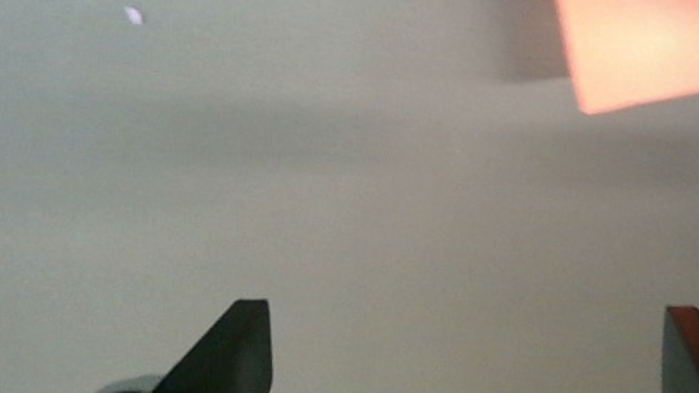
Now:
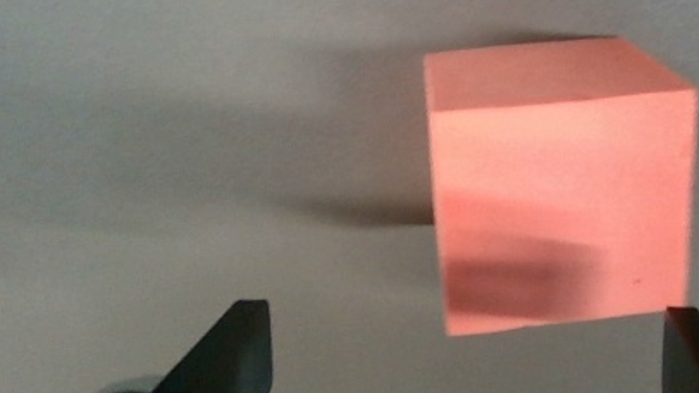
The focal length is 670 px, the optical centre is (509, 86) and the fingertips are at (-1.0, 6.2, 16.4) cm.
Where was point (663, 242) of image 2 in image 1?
out of view
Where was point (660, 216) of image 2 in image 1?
out of view
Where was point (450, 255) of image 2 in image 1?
[579, 53]
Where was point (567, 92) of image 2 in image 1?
out of view
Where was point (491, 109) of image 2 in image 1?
out of view
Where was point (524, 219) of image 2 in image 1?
[622, 26]
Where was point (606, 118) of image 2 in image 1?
out of view
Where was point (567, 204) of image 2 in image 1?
[648, 13]
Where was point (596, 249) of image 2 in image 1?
[674, 43]
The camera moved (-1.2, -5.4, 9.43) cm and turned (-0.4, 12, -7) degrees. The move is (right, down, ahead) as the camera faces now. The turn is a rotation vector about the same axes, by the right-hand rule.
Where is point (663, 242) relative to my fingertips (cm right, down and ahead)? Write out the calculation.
In image 1: out of view, so can't triangulate
Depth: about 16.7 cm
Right of the camera = (x - centre x) * depth / focal length = (663 - 509) * 16.7 / 670 = 3.8 cm
Down from the camera = (y - centre y) * depth / focal length = (242 - 86) * 16.7 / 670 = 3.9 cm
Offset = (right, down, depth) - fingertips = (3.8, 3.9, 16.7) - (-1.0, 6.2, 16.4) = (4.8, -2.3, 0.3) cm
Between the fingers? no
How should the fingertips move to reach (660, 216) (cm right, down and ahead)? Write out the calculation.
In image 1: out of view, so can't triangulate
Depth: about 16.5 cm
Right of the camera = (x - centre x) * depth / focal length = (660 - 509) * 16.5 / 670 = 3.7 cm
Down from the camera = (y - centre y) * depth / focal length = (216 - 86) * 16.5 / 670 = 3.2 cm
Offset = (right, down, depth) - fingertips = (3.7, 3.2, 16.5) - (-1.0, 6.2, 16.4) = (4.7, -3.0, 0.1) cm
Between the fingers? no
